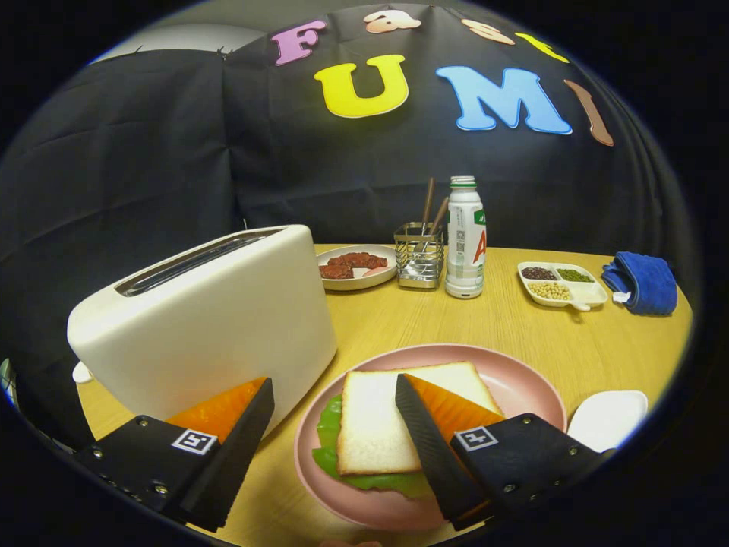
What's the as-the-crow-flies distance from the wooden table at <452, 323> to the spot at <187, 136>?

Approx. 1049 mm.

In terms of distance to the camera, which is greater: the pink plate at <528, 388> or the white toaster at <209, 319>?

The pink plate.

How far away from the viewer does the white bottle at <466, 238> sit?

Approx. 343 mm.

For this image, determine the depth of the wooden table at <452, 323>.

Approx. 329 mm.

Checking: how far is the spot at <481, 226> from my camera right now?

Approx. 332 mm.

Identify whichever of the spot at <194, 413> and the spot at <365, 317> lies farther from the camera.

The spot at <365, 317>.

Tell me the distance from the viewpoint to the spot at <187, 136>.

Approx. 601 mm.

